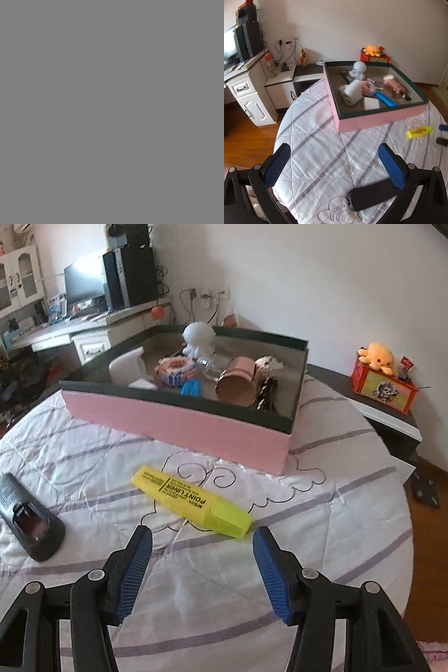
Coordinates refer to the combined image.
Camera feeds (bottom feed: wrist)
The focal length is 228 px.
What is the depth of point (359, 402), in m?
0.797
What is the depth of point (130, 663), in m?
0.100
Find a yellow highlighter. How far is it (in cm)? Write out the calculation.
Pixel: (191, 500)
Endpoints: (184, 518), (199, 487)
Size in the image = √((199 − 184)² + (518 − 487)²) = 34 px
Actual size ≈ 2.6 cm
Distance from the camera = focal length × actual size ÷ size in the image = 228 × 2.6 ÷ 34 = 17.4 cm
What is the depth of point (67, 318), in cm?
129.7
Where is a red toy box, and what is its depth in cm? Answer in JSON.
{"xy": [382, 387], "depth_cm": 74.0}
